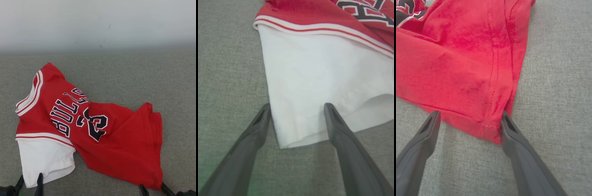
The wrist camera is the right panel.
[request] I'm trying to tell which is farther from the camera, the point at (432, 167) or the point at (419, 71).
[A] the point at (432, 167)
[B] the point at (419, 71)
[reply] B
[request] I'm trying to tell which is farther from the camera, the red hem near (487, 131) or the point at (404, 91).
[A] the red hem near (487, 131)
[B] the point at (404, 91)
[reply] B
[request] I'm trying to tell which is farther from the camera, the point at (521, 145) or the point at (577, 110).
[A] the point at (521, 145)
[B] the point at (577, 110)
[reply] B
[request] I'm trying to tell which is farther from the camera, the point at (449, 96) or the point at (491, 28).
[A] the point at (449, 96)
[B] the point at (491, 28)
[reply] B
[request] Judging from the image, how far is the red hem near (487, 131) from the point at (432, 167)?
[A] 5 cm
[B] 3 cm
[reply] A
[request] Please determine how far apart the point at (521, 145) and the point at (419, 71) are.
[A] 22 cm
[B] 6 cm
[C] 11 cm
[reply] C
